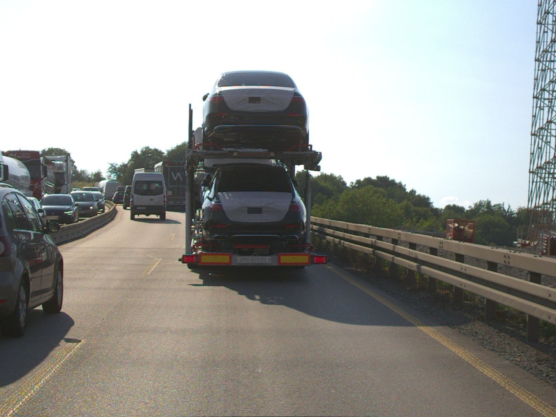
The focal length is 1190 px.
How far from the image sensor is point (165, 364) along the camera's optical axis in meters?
10.5

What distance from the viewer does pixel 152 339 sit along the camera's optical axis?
1212 cm

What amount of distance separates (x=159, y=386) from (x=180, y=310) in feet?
19.9

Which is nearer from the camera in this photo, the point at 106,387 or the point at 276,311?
the point at 106,387

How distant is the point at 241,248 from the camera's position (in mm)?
21753

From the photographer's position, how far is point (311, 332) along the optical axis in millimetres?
13172

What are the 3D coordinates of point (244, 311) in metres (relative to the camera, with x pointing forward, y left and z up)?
(15.44, 0.43, -1.33)

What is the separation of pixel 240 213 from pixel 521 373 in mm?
10366

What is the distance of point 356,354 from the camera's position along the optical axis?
1139 centimetres

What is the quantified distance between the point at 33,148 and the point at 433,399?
58456 millimetres

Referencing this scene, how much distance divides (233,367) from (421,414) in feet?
8.25

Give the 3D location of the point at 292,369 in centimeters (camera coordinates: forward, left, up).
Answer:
(1024, -12, -138)

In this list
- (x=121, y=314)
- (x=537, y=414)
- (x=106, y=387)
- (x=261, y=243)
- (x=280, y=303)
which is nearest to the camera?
(x=537, y=414)

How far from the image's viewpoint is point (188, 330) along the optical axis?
1318 centimetres

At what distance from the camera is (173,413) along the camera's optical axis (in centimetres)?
825

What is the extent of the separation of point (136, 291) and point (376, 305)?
4050mm

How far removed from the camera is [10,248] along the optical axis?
11504 millimetres

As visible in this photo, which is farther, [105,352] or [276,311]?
[276,311]

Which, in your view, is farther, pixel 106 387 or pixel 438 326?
pixel 438 326

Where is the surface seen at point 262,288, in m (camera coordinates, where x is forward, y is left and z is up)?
(20.03, 0.26, -1.33)

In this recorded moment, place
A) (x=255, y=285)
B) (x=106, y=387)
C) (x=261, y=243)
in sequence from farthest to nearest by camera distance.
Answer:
(x=261, y=243) → (x=255, y=285) → (x=106, y=387)

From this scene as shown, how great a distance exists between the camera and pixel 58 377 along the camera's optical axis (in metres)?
9.76

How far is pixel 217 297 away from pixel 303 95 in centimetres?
450
